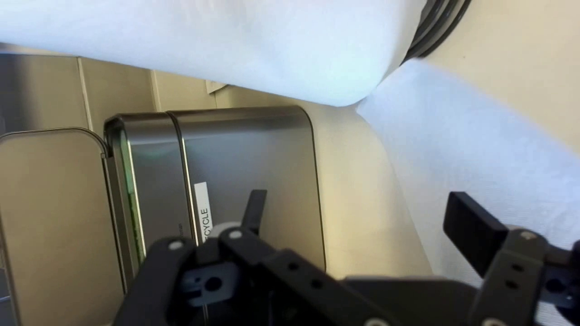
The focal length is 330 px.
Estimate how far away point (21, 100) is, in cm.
45.8
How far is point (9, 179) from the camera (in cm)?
34.9
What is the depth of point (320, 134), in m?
0.407
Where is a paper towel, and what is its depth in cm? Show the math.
Pixel: (464, 146)
Opposite edges: (403, 195), (540, 131)
Size in pixels = sqrt((540 - 403)^2 + (195 - 131)^2) = 151 px
True size: about 12.3 cm
Distance = focal length * true size / size in pixels = 330 * 12.3 / 151 = 26.9 cm
